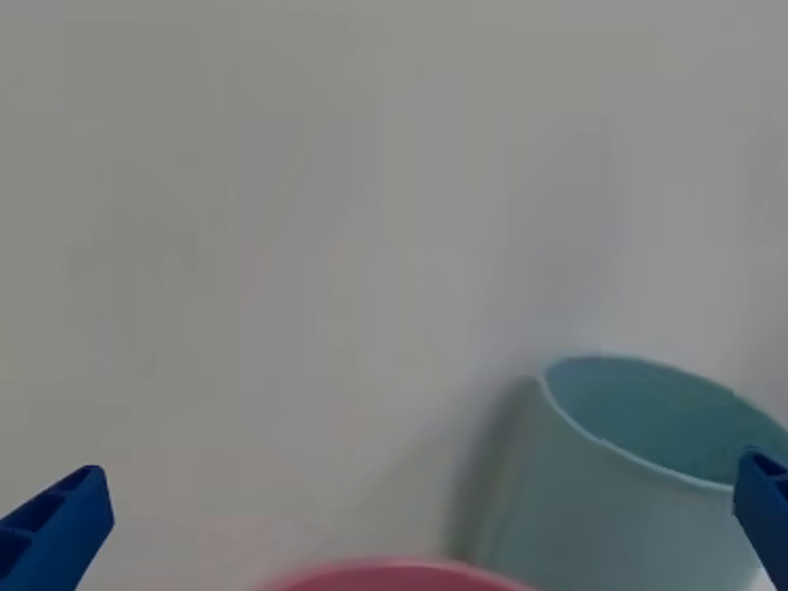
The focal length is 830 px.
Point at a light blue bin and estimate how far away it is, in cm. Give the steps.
Pixel: (623, 495)
Edges: (506, 463), (754, 569)
Size in pixels = sqrt((754 - 506)^2 + (569 - 463)^2) = 270 px
True size: about 15.5 cm
Distance from the camera = focal length * true size / size in pixels = 830 * 15.5 / 270 = 47.6 cm
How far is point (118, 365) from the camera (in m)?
0.320
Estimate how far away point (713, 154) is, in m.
0.623
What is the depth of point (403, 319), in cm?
43.3
